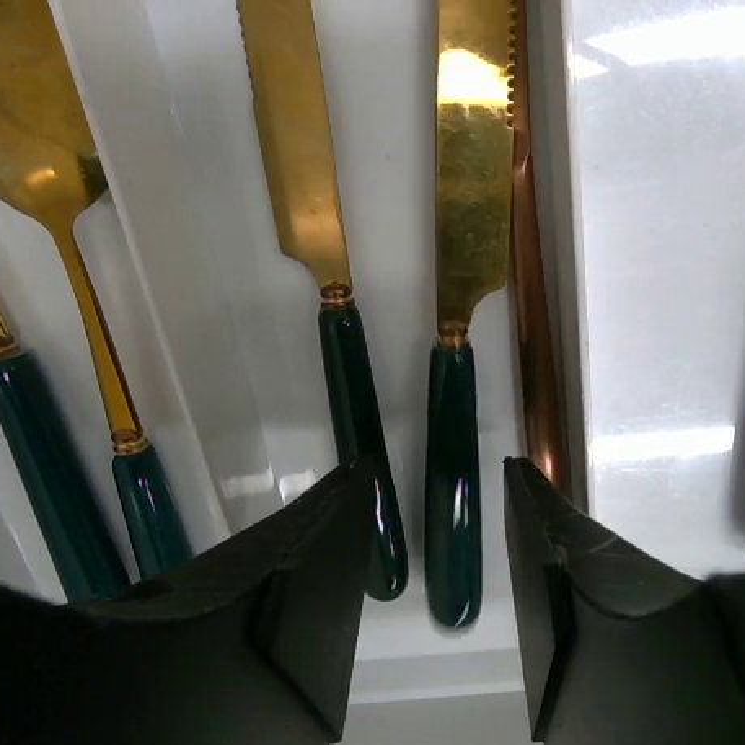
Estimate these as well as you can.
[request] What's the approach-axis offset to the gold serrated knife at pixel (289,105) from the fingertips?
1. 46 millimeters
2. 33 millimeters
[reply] 1.
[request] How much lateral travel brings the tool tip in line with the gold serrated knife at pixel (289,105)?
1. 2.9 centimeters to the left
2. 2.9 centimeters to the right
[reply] 1.
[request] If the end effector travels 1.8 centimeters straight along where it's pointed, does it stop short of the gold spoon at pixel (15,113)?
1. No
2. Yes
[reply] 2.
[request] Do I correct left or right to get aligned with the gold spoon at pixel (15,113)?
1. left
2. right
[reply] 1.
